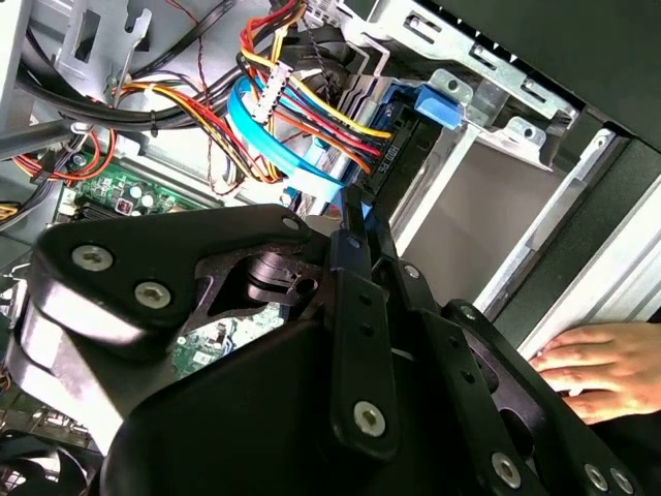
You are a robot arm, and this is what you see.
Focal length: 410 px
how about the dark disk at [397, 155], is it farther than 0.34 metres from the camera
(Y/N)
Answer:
N.
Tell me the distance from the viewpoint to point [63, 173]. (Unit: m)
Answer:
0.259
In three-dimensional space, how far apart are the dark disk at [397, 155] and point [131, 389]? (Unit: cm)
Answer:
12.2
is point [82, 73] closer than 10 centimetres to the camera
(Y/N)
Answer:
N.
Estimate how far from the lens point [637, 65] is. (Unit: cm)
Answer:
13.5
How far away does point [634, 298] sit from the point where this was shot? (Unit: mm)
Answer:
385
